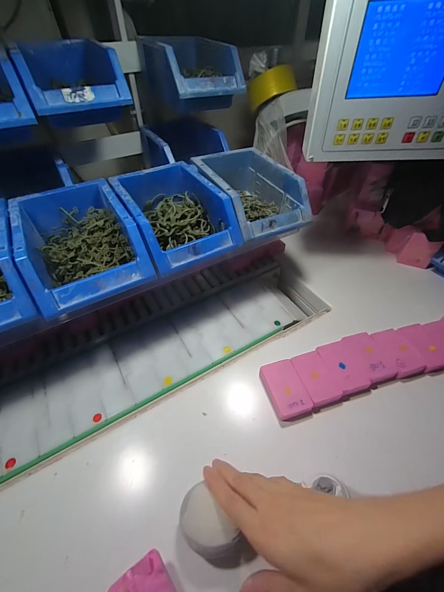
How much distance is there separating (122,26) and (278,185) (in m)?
0.371

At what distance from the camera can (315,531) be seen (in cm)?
18.8

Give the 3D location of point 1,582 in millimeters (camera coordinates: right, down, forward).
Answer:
(-329, 426, 392)

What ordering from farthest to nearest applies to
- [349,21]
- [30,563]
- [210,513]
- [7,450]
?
[30,563], [7,450], [349,21], [210,513]

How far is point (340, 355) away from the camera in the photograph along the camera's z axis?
375 mm

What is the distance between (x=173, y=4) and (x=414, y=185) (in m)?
0.784

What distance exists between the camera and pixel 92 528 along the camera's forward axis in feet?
1.742

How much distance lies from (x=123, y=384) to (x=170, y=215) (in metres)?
0.244

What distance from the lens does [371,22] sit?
27.3 centimetres

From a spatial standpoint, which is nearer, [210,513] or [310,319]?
[210,513]

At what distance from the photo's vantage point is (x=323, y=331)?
2.259 ft

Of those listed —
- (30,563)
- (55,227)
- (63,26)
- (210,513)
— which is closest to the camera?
(210,513)

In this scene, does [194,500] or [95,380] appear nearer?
[194,500]

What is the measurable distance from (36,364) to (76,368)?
0.241 ft

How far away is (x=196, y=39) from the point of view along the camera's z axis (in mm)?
503

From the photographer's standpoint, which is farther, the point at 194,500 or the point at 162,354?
the point at 162,354

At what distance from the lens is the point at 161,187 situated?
425mm

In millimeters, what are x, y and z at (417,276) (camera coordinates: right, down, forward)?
(399, -40, 537)

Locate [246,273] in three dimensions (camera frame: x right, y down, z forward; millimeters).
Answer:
(48, -44, 517)

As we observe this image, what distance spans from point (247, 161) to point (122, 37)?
0.292 meters

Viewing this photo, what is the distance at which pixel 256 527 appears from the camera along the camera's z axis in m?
0.204

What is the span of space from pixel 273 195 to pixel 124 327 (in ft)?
1.090

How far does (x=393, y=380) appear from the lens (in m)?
0.369
